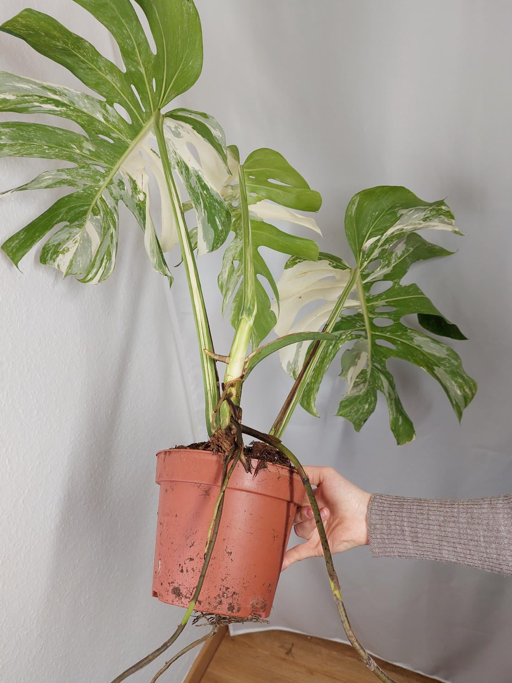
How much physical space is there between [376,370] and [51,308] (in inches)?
27.5

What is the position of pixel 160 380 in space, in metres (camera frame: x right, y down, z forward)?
(-0.23, 0.10, 1.27)

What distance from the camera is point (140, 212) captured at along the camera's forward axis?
0.89 meters

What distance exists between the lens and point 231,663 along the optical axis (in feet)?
4.66

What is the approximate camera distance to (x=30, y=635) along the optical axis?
83 centimetres

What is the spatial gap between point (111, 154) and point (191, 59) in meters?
0.19

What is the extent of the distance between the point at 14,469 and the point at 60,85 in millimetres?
565

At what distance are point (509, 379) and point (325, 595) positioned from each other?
2.61 feet

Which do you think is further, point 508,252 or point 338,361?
point 338,361

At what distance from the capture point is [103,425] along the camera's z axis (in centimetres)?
103

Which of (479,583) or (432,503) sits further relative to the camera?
(479,583)

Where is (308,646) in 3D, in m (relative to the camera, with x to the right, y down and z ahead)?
(0.15, 0.87, 1.49)

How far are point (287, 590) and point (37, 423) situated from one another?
0.99 m

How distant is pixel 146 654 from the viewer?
3.94 feet

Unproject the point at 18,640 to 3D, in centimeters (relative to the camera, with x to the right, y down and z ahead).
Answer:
(-37, 47, 81)

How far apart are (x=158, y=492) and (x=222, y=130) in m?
0.86

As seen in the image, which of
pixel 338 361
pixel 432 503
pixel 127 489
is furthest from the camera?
pixel 338 361

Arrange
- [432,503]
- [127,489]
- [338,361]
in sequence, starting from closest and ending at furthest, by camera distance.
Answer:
1. [432,503]
2. [127,489]
3. [338,361]

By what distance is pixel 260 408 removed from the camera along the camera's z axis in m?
1.43

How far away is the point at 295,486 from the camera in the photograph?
2.36ft

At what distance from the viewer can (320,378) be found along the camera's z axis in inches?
44.4

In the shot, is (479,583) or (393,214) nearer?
(393,214)

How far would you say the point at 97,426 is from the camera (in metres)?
1.01
